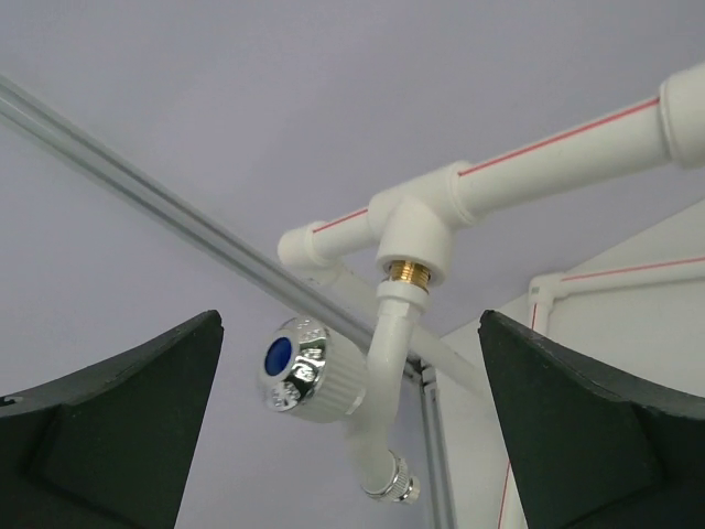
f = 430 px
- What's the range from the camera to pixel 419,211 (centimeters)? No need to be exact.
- 22 centimeters.
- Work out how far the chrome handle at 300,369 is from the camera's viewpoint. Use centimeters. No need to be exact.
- 16 centimeters or so.
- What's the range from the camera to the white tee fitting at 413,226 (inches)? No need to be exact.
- It's about 9 inches away.
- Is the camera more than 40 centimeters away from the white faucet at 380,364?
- no
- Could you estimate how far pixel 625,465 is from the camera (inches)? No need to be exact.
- Approximately 3 inches.
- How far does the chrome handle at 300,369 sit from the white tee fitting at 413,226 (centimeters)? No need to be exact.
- It comes to 10 centimeters.
